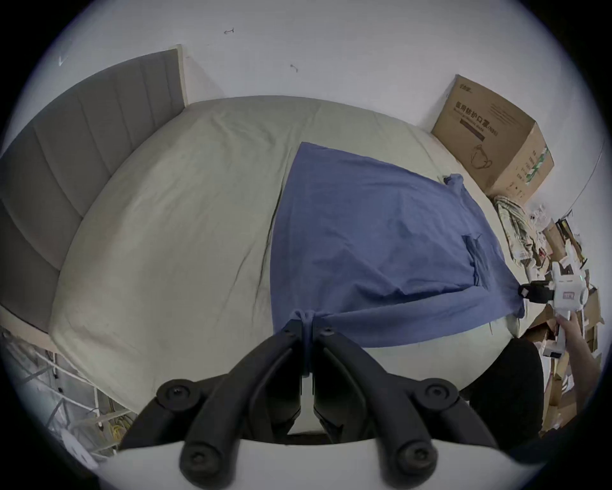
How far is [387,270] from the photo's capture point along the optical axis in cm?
25.3

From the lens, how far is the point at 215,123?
476 millimetres

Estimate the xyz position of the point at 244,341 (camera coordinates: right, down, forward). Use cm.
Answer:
(-7.2, 11.1, 18.5)

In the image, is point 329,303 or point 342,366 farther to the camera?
point 329,303

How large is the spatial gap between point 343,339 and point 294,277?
0.155 meters

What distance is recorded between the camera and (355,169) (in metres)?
0.390

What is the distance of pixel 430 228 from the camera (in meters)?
0.322

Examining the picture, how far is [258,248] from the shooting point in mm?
251

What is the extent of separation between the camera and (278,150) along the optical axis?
39.6 centimetres

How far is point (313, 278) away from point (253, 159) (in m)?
0.300

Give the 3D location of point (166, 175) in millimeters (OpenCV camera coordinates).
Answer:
(-319, -160, 315)

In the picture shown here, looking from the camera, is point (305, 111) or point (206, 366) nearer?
point (206, 366)

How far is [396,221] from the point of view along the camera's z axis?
1.032 feet

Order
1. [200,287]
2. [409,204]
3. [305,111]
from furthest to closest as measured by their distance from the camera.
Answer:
[305,111] > [409,204] > [200,287]

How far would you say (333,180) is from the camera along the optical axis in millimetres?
353

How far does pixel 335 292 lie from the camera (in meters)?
0.225

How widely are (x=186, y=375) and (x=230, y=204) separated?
266 mm

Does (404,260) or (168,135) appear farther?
(168,135)

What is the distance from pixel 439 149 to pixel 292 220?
932mm

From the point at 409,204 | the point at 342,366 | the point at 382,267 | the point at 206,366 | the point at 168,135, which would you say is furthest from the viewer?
the point at 168,135

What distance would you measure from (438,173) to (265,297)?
26.60 inches

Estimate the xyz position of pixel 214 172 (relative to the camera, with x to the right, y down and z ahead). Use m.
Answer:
(-0.191, -0.154, 0.330)

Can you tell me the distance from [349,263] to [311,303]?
0.079 metres
